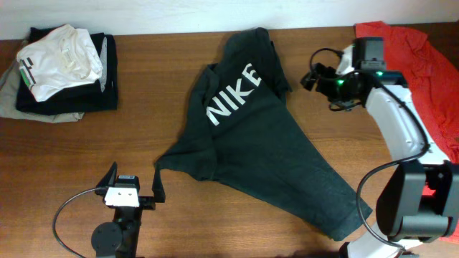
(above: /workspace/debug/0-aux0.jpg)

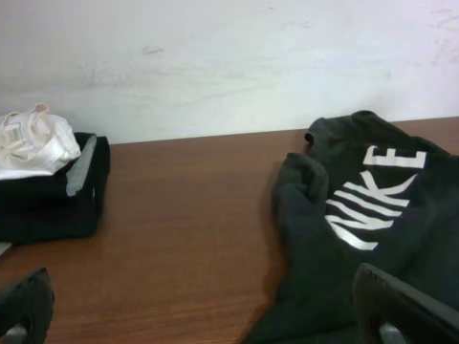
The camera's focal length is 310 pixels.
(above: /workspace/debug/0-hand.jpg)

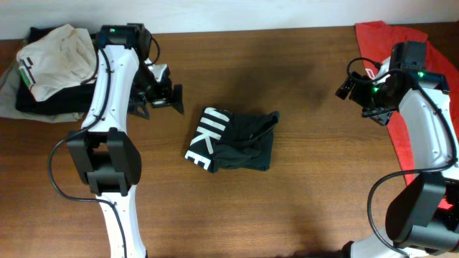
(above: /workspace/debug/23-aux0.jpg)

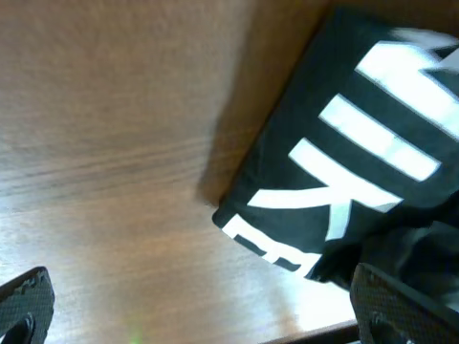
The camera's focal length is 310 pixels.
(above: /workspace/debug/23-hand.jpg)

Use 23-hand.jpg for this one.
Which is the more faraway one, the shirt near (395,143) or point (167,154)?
Point (167,154)
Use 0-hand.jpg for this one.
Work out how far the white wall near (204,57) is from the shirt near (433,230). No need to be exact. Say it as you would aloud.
Forty-three centimetres
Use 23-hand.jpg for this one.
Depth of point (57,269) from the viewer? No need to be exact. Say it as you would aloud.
Twenty-four centimetres
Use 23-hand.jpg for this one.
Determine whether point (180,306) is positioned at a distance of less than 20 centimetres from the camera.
No
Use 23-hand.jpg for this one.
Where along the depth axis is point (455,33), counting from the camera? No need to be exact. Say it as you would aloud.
Twenty-three centimetres
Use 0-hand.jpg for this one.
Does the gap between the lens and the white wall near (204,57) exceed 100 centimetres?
No
